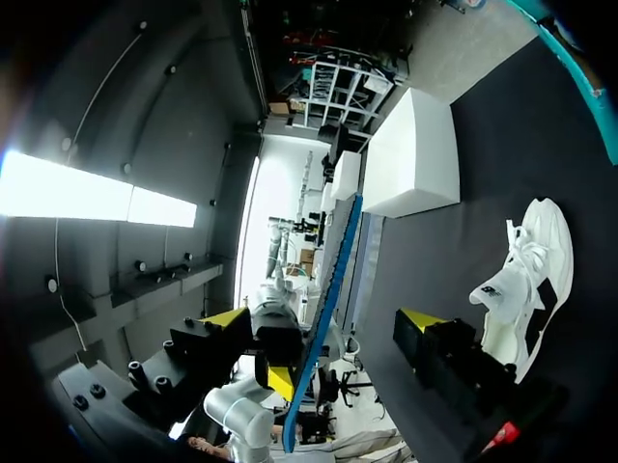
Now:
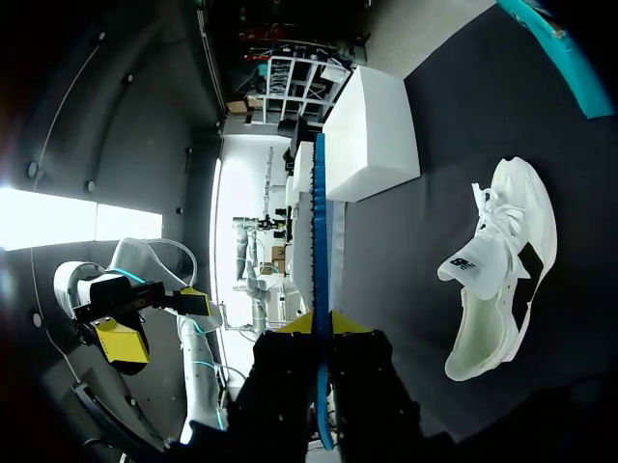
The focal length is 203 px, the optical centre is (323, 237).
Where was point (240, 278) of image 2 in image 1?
[270, 276]
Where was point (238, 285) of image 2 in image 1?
[266, 283]
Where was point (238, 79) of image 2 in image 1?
[281, 81]
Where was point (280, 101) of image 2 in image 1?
[322, 107]
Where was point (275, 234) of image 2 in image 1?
[306, 238]
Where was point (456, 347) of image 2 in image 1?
hidden
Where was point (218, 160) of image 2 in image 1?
[257, 158]
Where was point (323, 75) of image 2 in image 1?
[366, 85]
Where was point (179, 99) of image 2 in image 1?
[221, 95]
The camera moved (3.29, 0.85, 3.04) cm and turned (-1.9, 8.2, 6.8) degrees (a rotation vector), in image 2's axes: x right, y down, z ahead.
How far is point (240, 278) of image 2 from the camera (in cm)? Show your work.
Same point in image 1: (270, 276)
Lens distortion: small
Without the rotation = (270, 276) rotated by (1.9, -8.2, -6.8) degrees = (243, 279)
Disparity in x = 243 - 240 = 3 px, too small to triangulate
Depth by eye ≈ 141.7 cm
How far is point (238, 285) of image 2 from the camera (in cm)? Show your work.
Same point in image 1: (266, 283)
Lens distortion: too large to triangulate
Depth by eye ≈ 139.7 cm
